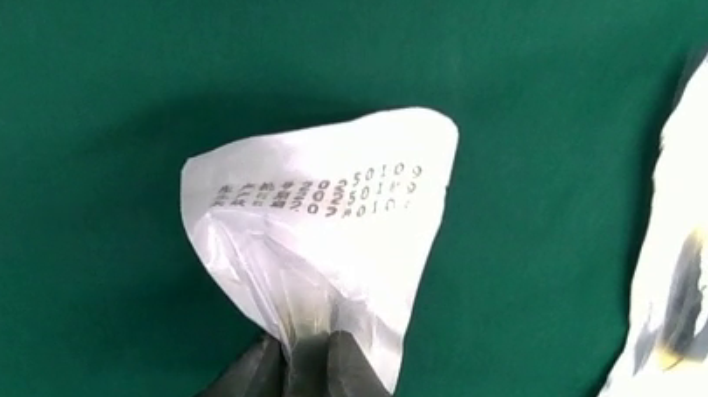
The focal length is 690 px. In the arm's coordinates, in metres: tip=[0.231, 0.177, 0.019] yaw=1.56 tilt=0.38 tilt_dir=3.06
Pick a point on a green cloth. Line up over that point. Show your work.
Green cloth: at (21, 25)
Where the gripper would land: (305, 348)
Gap right in the picture ≈ -0.048 m
Gap up in the picture ≈ 0.066 m
Picture right, in the arm's axes = (cos(yaw), sin(yaw)) = (cos(1.56), sin(1.56)) = (0.011, 1.000)
Picture up, in the arm's axes = (-sin(yaw), cos(yaw)) = (-1.000, 0.011)
Move = gap right · picture right + gap up · picture up = -0.048 · (0.011, 1.000) + 0.066 · (-1.000, 0.011) = (-0.067, -0.047) m
Goal = tip + move = (0.231, 0.177) + (-0.067, -0.047) = (0.164, 0.130) m
Length of the move = √((-0.067)² + (-0.047)²) = 0.082 m
Lined up before moving (within 0.02 m)? 0.082 ≥ 0.02, so no
